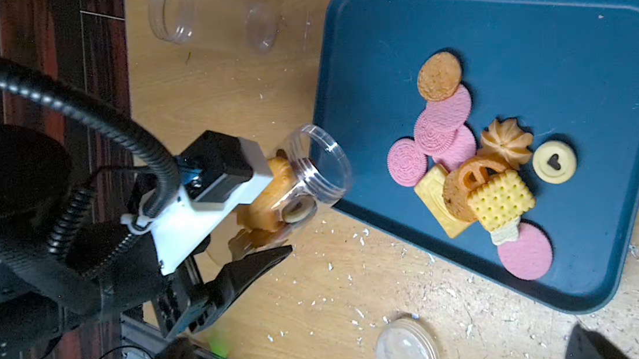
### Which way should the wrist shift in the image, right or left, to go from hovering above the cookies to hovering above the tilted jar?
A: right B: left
B

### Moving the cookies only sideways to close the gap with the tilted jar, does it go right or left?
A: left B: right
A

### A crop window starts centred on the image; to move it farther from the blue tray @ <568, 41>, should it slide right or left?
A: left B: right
A

